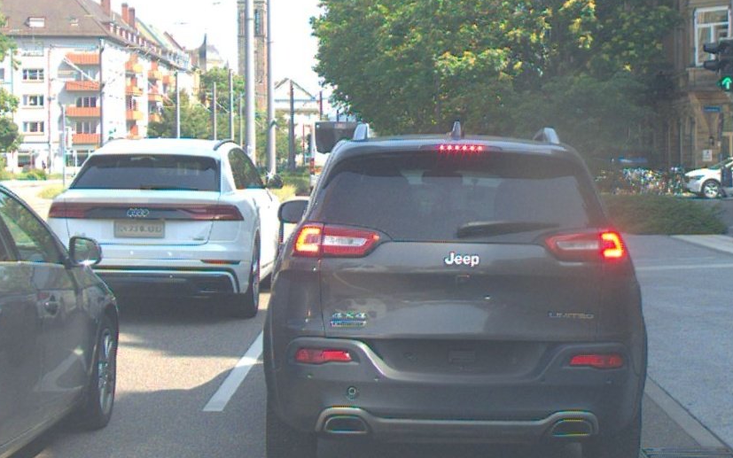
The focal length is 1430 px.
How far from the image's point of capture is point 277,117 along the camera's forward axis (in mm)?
54796

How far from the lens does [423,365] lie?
20.7 feet

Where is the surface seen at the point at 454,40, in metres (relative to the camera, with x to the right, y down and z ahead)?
(4.02, -8.20, 64.92)

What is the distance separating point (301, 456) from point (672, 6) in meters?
63.9

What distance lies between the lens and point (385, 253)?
20.8ft

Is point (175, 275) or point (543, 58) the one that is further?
point (543, 58)

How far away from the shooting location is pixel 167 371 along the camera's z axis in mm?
10447

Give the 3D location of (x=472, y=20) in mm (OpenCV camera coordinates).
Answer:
(5218, -9713, 69605)

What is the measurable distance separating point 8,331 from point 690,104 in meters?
59.0

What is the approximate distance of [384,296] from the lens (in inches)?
250

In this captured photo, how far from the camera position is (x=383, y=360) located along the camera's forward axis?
6.30 m

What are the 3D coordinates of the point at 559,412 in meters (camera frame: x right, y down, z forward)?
(0.85, 0.77, 6.31)

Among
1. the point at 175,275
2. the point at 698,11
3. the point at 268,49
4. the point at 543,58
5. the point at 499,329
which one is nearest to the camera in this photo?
the point at 499,329

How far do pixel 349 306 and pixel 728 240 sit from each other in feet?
59.5

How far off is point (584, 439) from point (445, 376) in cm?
93

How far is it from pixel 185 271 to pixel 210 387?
10.8ft

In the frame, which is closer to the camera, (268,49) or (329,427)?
(329,427)

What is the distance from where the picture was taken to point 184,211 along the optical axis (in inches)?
513

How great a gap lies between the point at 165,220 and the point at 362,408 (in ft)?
22.8

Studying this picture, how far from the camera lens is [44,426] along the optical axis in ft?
22.0

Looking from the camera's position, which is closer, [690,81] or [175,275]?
[175,275]

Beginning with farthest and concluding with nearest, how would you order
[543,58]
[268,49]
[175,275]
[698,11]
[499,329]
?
[543,58]
[698,11]
[268,49]
[175,275]
[499,329]

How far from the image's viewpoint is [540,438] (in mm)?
6437
